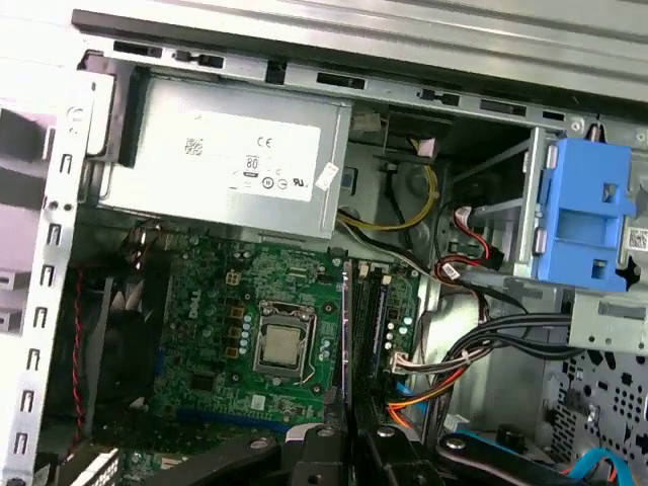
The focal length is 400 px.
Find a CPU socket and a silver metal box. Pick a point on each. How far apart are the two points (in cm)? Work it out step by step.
CPU socket: at (285, 333), depth ≈ 36.0 cm
Silver metal box: at (233, 154), depth ≈ 22.6 cm
Difference across the image ≈ 13.0 cm
Depth difference = 36.0 − 22.6 = 13.4 cm
Distance = √(difference across the image² + depth difference²) = √(13.0² + 13.4²) = 18.7 cm
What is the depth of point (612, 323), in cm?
22.6
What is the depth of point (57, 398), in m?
0.217
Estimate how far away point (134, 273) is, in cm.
26.7
